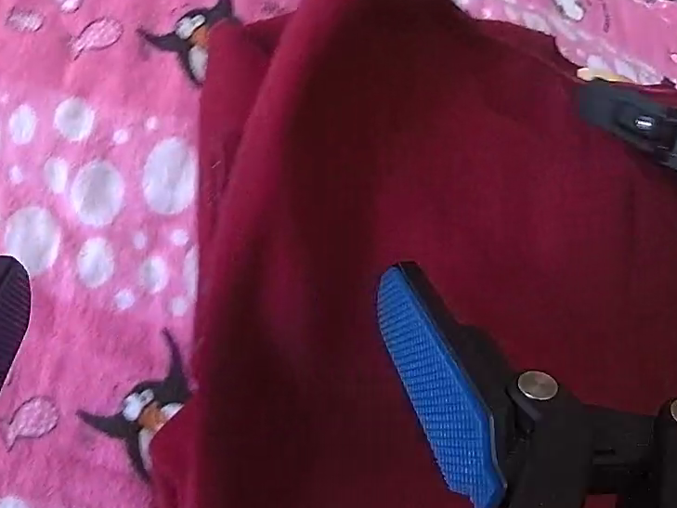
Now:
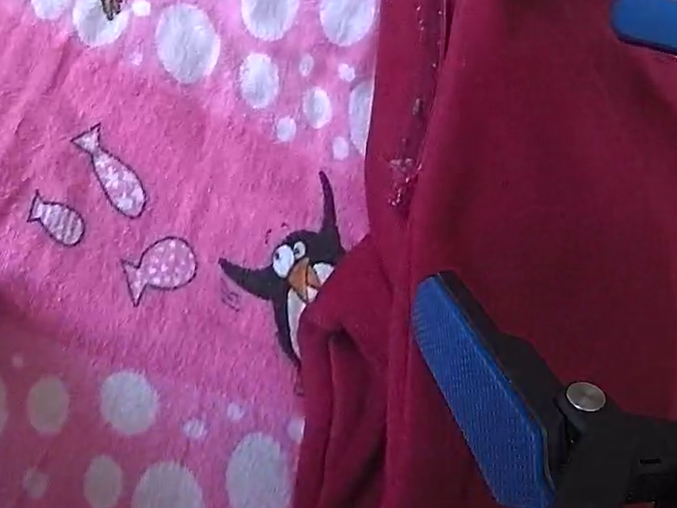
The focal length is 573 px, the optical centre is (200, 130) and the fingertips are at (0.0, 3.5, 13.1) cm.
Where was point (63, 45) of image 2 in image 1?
out of view
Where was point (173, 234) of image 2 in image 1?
[37, 395]
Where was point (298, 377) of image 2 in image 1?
[153, 497]
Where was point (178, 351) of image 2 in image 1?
[46, 482]
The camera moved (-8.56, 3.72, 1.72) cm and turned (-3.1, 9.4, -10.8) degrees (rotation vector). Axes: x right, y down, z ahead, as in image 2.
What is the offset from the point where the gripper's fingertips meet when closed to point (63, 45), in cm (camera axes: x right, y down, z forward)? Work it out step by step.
Match in image 1: out of view, so can't triangulate
Depth ≈ 14.0 cm
Right of the camera = (x - centre x) · depth / focal length = (63 - 200) · 14.0 / 573 = -3.3 cm
Down from the camera = (y - centre y) · depth / focal length = (45 - 130) · 14.0 / 573 = -2.1 cm
From the fingertips = (right, down, depth) - fingertips = (-3.3, -2.1, 14.0) - (0.0, 3.5, 13.1) = (-3.3, -5.6, 0.9) cm
Between the fingers? no
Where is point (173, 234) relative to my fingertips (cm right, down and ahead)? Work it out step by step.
Match in image 1: (37, 395)
Lens distortion: too large to triangulate
Depth ≈ 13.7 cm
Right of the camera = (x - centre x) · depth / focal length = (173 - 200) · 13.7 / 573 = -0.6 cm
Down from the camera = (y - centre y) · depth / focal length = (234 - 130) · 13.7 / 573 = 2.5 cm
From the fingertips = (right, down, depth) - fingertips = (-0.6, 2.5, 13.7) - (0.0, 3.5, 13.1) = (-0.6, -1.0, 0.6) cm
Between the fingers? maybe
